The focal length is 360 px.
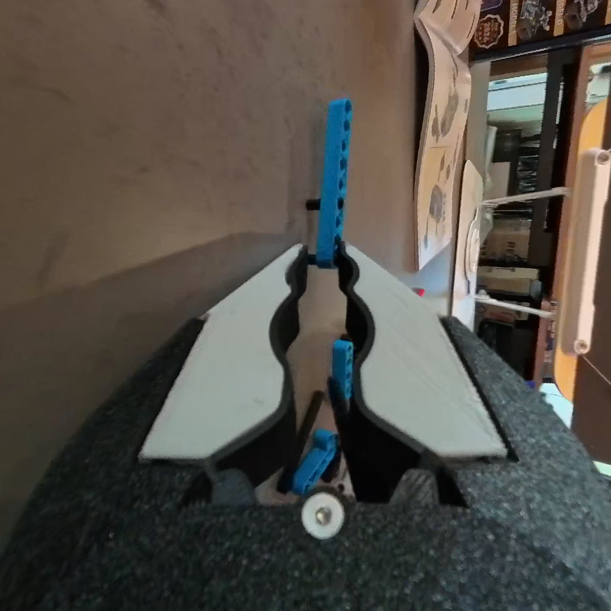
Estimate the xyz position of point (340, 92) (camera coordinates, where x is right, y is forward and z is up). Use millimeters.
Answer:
(18, 168, 104)

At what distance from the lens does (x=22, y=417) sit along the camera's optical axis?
8.1 centimetres

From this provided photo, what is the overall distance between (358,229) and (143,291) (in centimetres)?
13.4

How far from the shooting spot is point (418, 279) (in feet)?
1.04

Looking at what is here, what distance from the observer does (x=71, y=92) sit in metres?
0.08

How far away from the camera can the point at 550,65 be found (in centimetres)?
127.4

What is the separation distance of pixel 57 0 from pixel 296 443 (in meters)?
0.17

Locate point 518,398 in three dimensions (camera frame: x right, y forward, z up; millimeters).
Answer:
(44, 72, -19)

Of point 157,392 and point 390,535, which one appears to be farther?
point 157,392

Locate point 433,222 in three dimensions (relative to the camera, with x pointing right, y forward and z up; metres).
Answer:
(0.121, 0.325, 0.078)

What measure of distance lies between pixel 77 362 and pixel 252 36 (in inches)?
4.45

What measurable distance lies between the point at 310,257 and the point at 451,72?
0.784ft

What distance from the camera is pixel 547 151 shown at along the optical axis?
1.33 metres

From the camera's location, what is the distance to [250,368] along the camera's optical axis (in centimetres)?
8.2

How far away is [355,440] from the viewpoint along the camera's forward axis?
79 millimetres

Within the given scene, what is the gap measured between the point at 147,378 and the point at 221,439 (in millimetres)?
24

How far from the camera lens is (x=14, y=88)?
0.231 ft

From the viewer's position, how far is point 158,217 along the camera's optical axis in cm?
10.0

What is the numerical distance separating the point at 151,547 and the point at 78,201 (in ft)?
0.23
